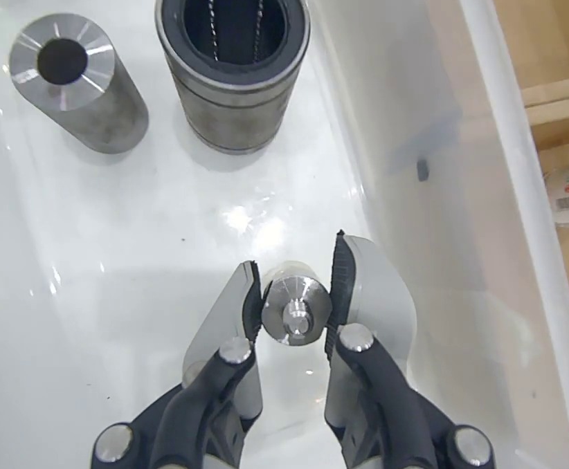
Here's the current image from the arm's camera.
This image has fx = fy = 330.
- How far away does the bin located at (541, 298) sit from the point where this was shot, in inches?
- 3.7 in
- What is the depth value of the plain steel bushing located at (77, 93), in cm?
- 12.8 cm
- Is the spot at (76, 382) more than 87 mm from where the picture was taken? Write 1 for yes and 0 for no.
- 1
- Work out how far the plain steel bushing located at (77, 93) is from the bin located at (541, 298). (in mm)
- 175 mm
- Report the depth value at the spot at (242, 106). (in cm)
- 12.7 cm
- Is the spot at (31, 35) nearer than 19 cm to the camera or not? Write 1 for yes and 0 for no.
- 1
